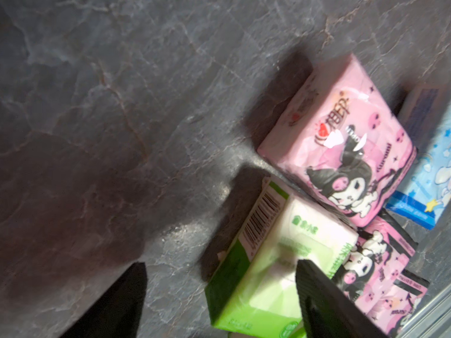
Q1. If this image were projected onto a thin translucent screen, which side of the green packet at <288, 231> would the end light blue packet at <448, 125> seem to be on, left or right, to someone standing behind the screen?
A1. left

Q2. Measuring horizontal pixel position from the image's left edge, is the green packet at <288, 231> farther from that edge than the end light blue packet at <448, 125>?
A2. no

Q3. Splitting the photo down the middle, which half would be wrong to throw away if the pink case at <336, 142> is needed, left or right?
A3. right

